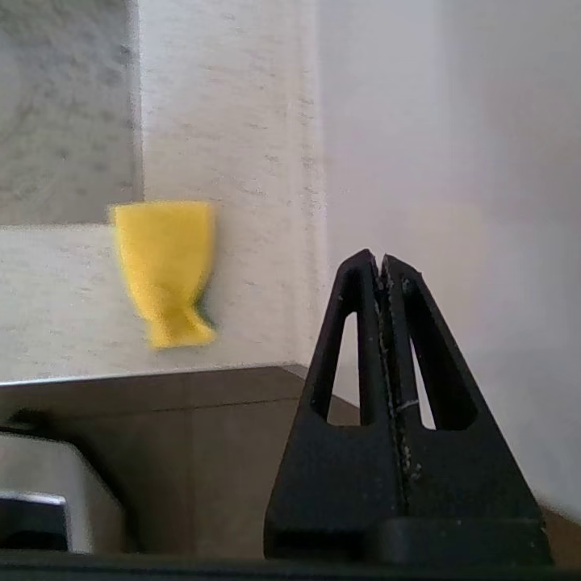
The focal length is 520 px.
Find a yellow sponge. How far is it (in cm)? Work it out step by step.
Position in the image: (163, 228)
Endpoints: (161, 202), (174, 346)
Span in the image = √((174 − 161)² + (346 − 202)²) = 145 px
Actual span ≈ 9.8 cm
Distance = focal length × actual span ÷ span in the image = 520 × 9.8 ÷ 145 = 35.1 cm
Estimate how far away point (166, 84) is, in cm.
36.8
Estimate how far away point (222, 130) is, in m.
0.370
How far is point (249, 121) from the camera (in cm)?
37.3
